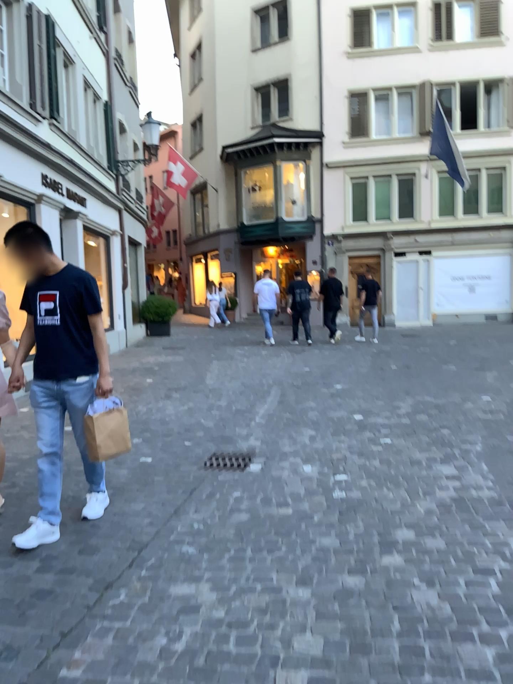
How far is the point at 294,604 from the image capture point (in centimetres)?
236

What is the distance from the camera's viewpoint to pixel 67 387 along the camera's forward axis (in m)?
3.19

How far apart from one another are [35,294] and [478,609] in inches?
104

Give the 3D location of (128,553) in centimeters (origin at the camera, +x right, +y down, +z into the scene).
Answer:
(-65, 111, 291)

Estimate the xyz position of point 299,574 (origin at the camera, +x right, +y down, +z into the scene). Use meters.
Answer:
(0.20, 1.09, 2.61)

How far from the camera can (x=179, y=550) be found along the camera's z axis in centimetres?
293

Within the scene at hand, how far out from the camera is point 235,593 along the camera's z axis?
2475 mm

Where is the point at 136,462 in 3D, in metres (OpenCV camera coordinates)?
(-0.93, 1.00, 4.47)

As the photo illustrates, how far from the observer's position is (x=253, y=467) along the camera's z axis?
4.30m

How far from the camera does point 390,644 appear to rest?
2041 millimetres

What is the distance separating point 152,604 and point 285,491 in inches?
56.9

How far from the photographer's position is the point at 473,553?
8.95 ft

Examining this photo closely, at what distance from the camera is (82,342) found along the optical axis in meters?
3.16

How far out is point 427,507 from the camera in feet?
10.8

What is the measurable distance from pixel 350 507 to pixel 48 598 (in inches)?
67.2

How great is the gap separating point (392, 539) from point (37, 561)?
178 cm
